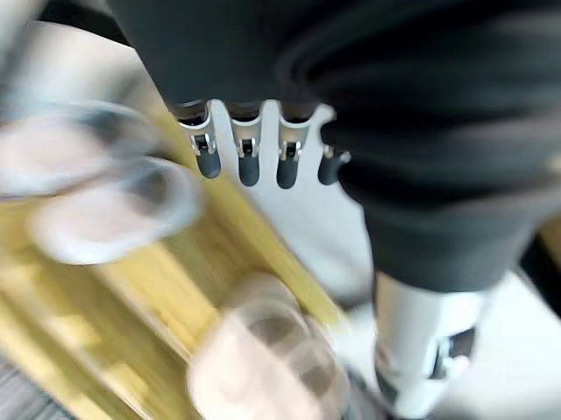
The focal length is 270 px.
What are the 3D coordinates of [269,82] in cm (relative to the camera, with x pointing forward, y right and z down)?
(7.2, -0.4, -3.8)

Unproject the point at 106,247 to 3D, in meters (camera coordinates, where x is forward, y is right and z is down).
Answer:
(0.275, -0.181, 0.021)

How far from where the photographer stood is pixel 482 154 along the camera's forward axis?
4.7 centimetres

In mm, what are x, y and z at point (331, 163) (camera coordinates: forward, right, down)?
(141, 24, -33)

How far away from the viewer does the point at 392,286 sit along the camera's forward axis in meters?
0.082

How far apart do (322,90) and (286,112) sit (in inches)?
2.40

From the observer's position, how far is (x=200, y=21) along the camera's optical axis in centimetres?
5.9

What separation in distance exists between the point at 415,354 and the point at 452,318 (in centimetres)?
5.8

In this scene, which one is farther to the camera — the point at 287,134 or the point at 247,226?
the point at 247,226

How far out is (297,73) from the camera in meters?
0.063

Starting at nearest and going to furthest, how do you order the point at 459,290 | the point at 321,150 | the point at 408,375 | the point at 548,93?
1. the point at 548,93
2. the point at 459,290
3. the point at 408,375
4. the point at 321,150

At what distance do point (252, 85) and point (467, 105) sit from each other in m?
0.054

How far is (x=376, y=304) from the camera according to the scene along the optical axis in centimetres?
9.6

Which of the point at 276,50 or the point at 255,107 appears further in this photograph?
the point at 255,107

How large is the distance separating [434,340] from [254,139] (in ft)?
0.427

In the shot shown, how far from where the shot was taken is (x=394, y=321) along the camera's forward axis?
4.07 inches

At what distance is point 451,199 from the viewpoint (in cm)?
8.1

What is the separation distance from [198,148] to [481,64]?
147 millimetres

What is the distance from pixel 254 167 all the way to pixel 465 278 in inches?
5.76

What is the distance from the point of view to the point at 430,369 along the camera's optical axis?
0.404ft

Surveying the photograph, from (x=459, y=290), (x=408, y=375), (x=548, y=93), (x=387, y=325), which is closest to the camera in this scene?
(x=548, y=93)

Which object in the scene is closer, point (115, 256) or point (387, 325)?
point (387, 325)

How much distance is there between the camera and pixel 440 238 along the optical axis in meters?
0.061
